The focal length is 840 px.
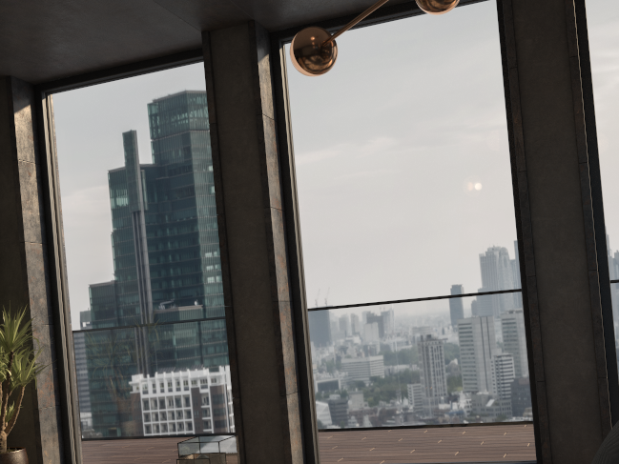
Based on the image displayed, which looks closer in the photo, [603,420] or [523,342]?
[603,420]

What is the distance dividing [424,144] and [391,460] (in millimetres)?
2026

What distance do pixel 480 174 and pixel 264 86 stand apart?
1.49 meters

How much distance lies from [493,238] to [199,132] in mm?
2155

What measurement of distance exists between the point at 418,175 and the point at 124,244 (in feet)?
7.16

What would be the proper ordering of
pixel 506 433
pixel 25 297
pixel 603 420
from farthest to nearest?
pixel 25 297
pixel 506 433
pixel 603 420

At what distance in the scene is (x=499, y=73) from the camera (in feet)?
17.4

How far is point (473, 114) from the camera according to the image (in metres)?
5.32

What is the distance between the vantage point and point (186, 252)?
5.92 meters

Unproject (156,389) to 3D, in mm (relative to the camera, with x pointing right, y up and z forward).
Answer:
(-1091, -1121, 5914)

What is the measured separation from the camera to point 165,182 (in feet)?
19.7

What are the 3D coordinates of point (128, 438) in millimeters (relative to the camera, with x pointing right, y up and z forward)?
(-1315, -1497, 5965)

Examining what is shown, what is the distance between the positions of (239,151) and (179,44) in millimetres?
921

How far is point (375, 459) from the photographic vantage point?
5346 mm

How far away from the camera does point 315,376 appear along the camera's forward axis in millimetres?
5526

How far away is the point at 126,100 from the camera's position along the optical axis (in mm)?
6166

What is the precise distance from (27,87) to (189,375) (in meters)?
2.46

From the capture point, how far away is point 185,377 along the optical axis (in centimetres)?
585

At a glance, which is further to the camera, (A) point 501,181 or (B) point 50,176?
(B) point 50,176

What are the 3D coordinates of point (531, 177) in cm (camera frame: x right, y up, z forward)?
(127, 30, 491)

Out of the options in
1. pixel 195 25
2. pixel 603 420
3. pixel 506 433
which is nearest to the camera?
pixel 603 420

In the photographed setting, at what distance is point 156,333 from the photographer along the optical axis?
5947 millimetres

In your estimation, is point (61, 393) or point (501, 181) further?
point (61, 393)
